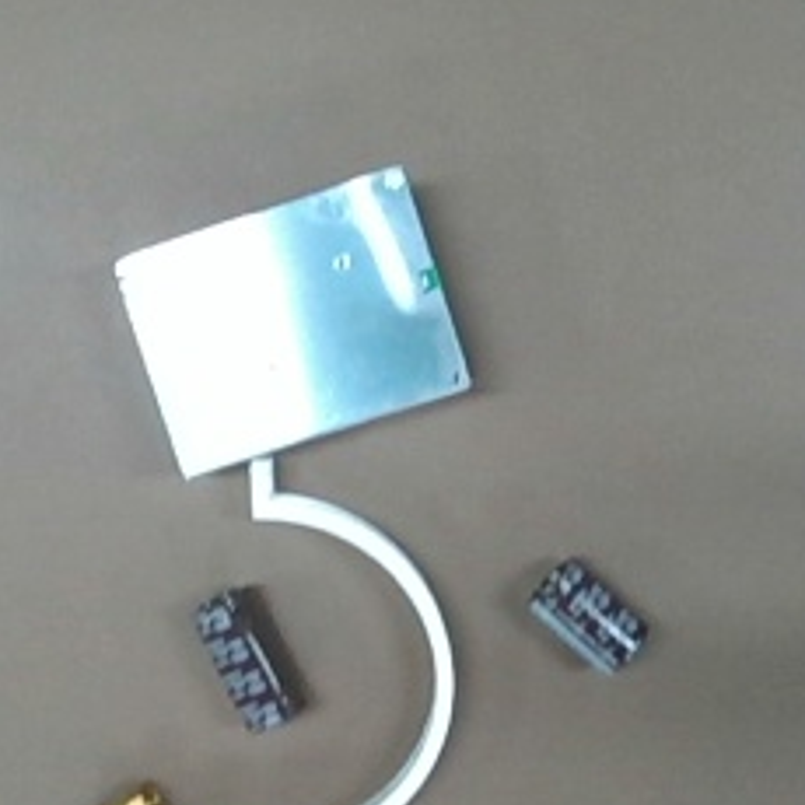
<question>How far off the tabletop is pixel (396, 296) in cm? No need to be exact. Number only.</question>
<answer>4</answer>
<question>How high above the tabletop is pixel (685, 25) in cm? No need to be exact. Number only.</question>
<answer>0</answer>
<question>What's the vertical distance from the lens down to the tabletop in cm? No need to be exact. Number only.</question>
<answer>62</answer>
